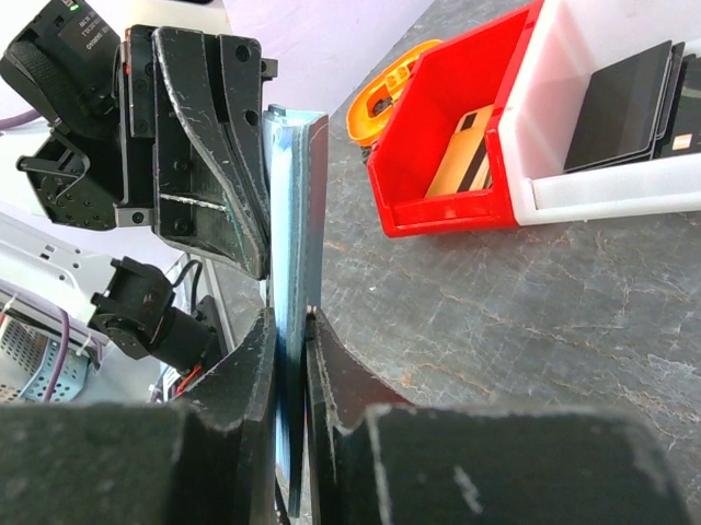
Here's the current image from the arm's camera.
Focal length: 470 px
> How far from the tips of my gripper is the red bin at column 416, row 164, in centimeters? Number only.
31.9
